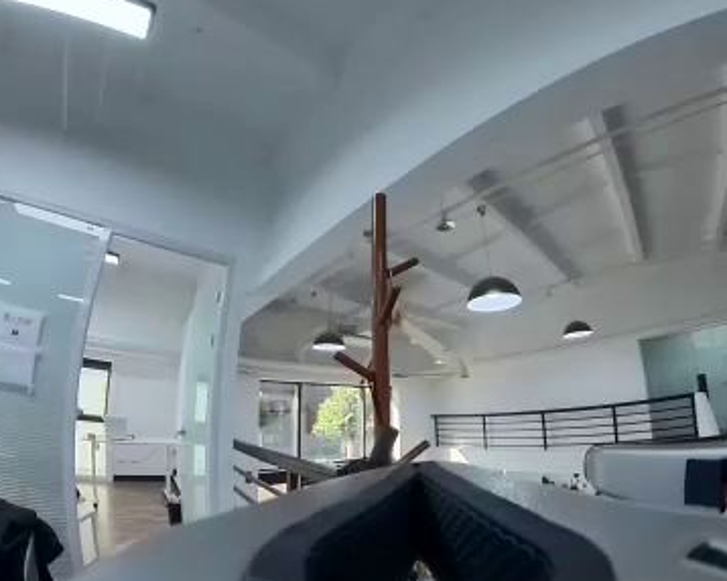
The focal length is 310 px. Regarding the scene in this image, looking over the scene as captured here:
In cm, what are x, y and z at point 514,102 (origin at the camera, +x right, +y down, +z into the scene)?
(48.0, -64.0, 86.5)

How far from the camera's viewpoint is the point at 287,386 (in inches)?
249.80

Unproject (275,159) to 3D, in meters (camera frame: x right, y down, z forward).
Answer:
(-0.894, -1.300, 2.958)

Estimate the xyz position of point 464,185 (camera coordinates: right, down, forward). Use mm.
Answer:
(1110, -1205, 3275)

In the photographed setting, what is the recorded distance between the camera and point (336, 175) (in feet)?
5.879

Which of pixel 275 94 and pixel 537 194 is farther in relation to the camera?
pixel 537 194

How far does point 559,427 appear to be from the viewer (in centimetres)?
521.1

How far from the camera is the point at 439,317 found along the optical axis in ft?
22.870

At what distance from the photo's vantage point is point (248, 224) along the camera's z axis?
8.739 ft

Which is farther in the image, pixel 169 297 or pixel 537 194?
pixel 169 297

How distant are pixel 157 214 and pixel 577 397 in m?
7.209

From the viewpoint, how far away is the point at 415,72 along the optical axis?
1471 millimetres

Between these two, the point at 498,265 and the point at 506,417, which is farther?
the point at 506,417

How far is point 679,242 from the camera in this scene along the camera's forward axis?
157.39 inches

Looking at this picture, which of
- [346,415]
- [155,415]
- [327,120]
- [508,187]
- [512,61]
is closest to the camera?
[512,61]

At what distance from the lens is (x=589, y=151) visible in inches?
106.41

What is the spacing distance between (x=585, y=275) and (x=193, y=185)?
671.2 cm

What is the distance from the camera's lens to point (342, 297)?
5841mm

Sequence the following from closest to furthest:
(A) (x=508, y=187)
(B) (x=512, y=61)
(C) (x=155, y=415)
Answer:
(B) (x=512, y=61) → (A) (x=508, y=187) → (C) (x=155, y=415)

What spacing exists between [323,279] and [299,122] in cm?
299.9

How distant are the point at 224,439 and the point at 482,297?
240.4cm

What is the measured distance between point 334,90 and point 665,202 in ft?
15.831

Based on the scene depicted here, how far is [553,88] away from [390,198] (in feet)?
2.614
